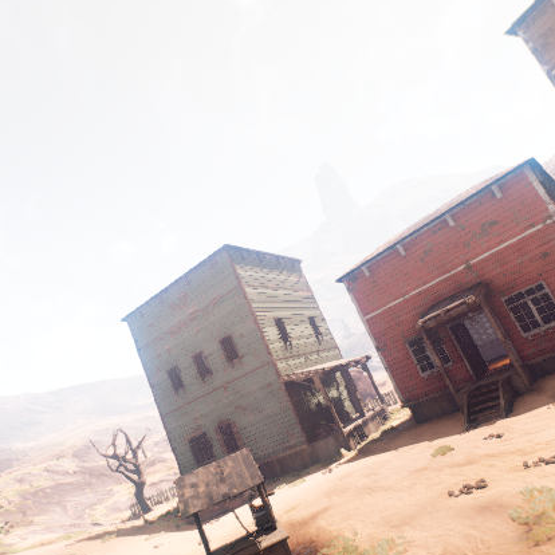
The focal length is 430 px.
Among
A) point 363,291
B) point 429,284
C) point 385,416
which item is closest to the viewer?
point 429,284

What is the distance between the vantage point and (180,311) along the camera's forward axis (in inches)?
892

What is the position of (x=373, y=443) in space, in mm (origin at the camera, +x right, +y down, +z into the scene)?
(3946, 6950, 17440)

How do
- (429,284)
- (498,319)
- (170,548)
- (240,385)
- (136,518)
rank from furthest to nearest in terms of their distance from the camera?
(136,518)
(240,385)
(429,284)
(498,319)
(170,548)

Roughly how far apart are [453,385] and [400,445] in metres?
2.86

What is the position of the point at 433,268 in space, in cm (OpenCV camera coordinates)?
(610, -23, 1733)

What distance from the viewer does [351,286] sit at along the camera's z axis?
19.5 metres

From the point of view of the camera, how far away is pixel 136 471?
1118 inches

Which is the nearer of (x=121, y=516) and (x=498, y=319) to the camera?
(x=498, y=319)

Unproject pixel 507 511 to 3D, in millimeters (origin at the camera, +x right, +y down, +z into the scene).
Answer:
(3470, 3572, 6372)

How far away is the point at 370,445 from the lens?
1692 cm

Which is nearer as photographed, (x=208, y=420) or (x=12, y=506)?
(x=208, y=420)

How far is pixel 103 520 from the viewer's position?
1245 inches

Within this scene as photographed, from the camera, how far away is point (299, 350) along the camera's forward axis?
2233cm

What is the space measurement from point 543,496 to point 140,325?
21552mm

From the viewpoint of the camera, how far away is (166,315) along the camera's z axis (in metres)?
23.1

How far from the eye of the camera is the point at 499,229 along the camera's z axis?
15.9 metres

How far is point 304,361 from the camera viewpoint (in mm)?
22196

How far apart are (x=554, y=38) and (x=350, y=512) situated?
15407 mm

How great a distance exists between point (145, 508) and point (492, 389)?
80.2 feet

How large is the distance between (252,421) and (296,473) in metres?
3.16

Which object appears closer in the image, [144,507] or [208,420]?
[208,420]

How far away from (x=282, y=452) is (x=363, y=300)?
310 inches
